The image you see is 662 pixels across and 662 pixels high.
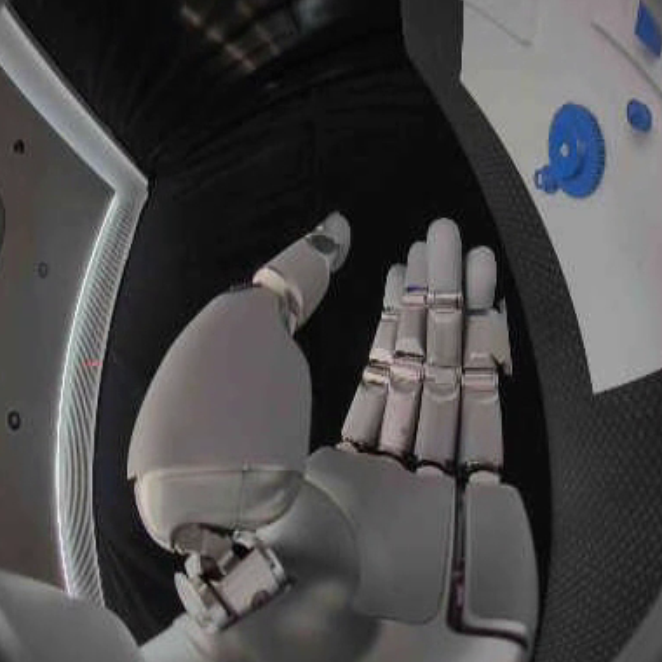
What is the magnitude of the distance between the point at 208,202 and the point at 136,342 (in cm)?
73.1

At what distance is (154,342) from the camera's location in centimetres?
99.0

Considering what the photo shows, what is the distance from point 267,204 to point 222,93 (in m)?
0.81

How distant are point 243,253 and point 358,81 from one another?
92.8 cm

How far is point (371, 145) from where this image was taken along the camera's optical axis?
0.83 metres

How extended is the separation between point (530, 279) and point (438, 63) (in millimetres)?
380

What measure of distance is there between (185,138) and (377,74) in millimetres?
1299

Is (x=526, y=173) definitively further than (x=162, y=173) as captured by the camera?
No

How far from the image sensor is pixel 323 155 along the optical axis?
0.90 metres

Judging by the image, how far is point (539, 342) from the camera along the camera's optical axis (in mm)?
232

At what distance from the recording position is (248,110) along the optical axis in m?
1.11

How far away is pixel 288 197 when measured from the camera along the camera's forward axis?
0.90 m

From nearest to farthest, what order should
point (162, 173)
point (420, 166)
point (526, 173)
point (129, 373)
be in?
1. point (526, 173)
2. point (420, 166)
3. point (129, 373)
4. point (162, 173)

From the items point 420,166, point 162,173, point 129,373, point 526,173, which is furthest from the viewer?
point 162,173

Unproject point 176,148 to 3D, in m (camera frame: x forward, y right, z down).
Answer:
(1.282, -1.115, -1.034)

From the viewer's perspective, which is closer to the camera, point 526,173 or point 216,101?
point 526,173

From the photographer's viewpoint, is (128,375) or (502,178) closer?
(502,178)

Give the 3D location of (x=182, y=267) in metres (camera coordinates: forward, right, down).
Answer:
(1.032, -0.749, -0.248)

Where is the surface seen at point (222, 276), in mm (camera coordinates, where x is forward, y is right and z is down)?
(924, -459, -182)

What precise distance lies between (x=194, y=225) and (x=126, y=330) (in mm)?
675

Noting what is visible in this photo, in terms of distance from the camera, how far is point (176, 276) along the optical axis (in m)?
1.03

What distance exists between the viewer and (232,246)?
94.1cm

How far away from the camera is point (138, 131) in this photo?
1047mm
